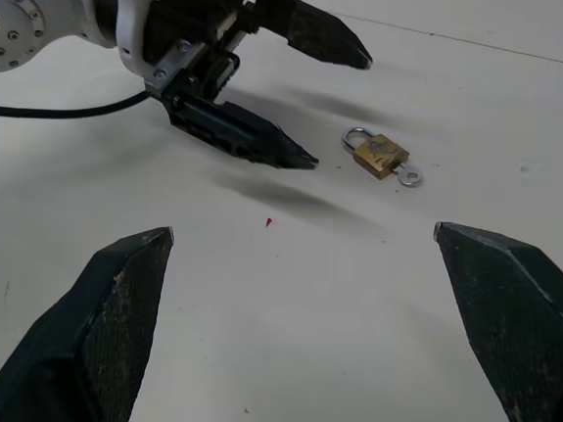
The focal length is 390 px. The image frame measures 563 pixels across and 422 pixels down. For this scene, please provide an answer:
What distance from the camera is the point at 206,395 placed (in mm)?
160

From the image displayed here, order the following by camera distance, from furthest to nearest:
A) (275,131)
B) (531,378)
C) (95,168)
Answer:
1. (95,168)
2. (275,131)
3. (531,378)

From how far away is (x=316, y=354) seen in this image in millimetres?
170

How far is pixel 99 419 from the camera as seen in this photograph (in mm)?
61

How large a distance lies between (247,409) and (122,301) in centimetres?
10.9

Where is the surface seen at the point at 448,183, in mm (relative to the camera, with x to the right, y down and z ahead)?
(95, -16, 222)

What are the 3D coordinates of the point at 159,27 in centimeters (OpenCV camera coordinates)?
(-6.0, -8.9, 18.3)

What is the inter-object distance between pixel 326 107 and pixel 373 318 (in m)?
0.156

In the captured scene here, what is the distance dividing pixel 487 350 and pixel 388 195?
14.6cm

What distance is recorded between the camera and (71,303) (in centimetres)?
6.3

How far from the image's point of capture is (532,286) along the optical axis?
0.068 meters

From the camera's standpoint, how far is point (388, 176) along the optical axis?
23.0cm

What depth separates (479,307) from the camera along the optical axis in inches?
3.37

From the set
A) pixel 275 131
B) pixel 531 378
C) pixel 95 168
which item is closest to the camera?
pixel 531 378

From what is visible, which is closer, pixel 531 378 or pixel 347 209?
pixel 531 378

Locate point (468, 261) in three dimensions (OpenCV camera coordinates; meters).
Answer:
(0.043, 0.012, 0.090)

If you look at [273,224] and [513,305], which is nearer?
[513,305]

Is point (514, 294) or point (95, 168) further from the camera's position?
point (95, 168)

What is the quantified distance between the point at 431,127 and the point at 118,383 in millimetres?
237

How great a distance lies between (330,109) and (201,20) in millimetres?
118

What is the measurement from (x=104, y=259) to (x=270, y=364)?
115mm

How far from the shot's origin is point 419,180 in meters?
0.225

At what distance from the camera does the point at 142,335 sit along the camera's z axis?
0.080 meters
